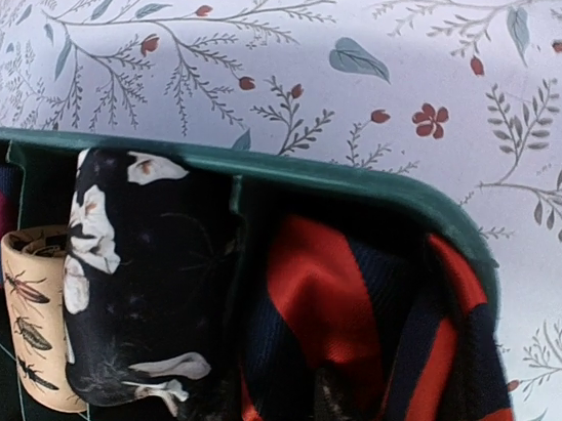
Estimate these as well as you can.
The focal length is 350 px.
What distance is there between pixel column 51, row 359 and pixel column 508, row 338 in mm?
About 197 mm.
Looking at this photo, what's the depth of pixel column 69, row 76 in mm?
About 220 mm.
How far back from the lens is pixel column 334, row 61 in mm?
About 157 mm.
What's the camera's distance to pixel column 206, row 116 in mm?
About 178 mm.
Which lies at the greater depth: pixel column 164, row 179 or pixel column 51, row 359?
Pixel column 51, row 359.
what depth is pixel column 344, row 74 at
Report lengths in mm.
About 155 mm.
